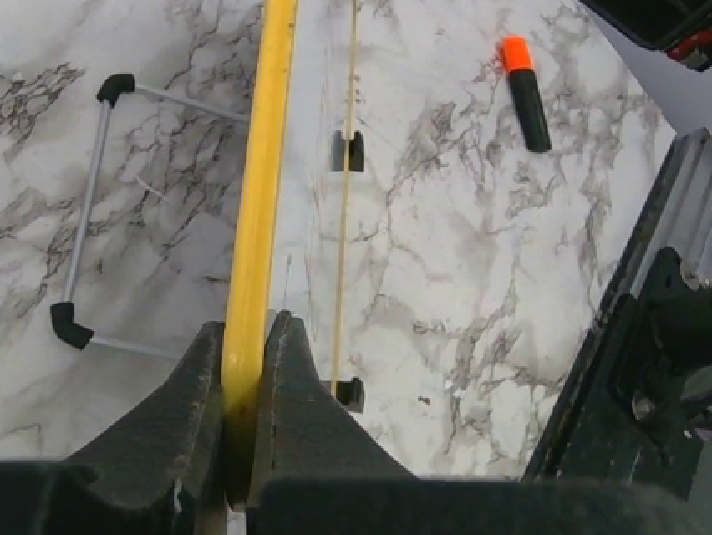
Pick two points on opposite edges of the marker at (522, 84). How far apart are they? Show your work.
Actual size: about 10.9 cm
Edge pixels: (511, 37), (540, 152)
Apparent size = sqrt((540 - 511)^2 + (152 - 37)^2) = 119 px
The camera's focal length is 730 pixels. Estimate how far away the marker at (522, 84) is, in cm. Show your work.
Depth = focal length * actual size / apparent size = 730 * 10.9 / 119 = 66.9 cm
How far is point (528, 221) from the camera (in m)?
0.584
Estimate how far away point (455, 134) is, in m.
0.569
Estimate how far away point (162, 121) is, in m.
0.418
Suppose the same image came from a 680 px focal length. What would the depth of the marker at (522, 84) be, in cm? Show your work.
Depth = focal length * actual size / apparent size = 680 * 10.9 / 119 = 62.3 cm
